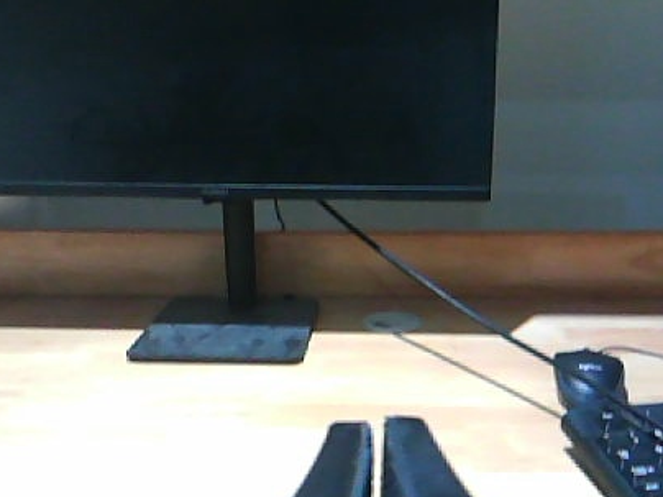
Prompt: What's the depth to pixel <238, 164>?
Response: 82.1 centimetres

Prompt: How far off is pixel <135, 238> from whoever took this picture?
Response: 98.1 centimetres

Prompt: How far back from the lens is pixel <578, 376>?
Response: 67.5 centimetres

